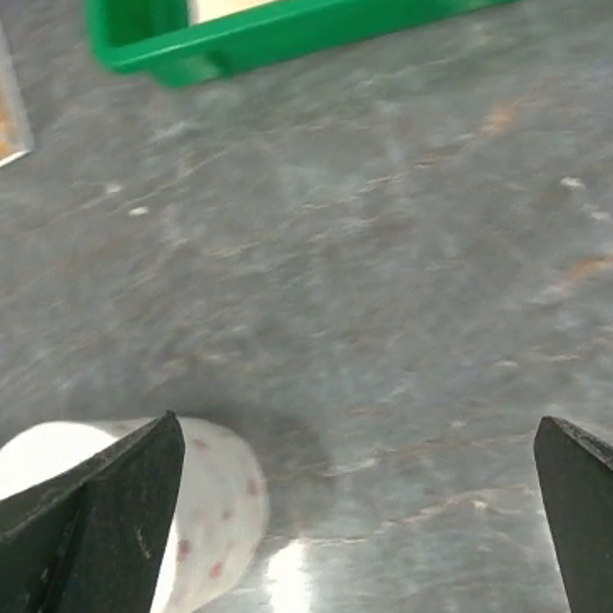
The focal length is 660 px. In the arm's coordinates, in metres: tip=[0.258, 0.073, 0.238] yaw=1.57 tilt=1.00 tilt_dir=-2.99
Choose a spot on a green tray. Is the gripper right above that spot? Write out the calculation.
Green tray: pixel (386, 0)
Spot straight below the gripper: (454, 423)
Error right in the image ≈ -0.026 m
Error up in the image ≈ 0.227 m
Image right, in the arm's axes = (cos(yaw), sin(yaw)) = (cos(1.57), sin(1.57)) = (0.001, 1.000)
Image up, in the arm's axes = (-sin(yaw), cos(yaw)) = (-1.000, 0.001)
Move = error right × image right + error up × image up = -0.026 × (0.001, 1.000) + 0.227 × (-1.000, 0.001) = (-0.227, -0.026) m
Target = tip + move = (0.258, 0.073) + (-0.227, -0.026) = (0.031, 0.047) m
Distance to move = √((-0.227)² + (-0.026)²) = 0.228 m
Lined up (within 0.02 m)? 0.228 ≥ 0.02, so no
